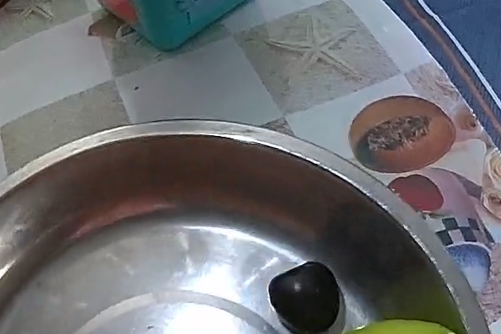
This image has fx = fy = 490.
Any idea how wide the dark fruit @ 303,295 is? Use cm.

about 2.4 centimeters

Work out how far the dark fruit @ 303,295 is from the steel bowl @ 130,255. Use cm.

about 7.3 centimeters

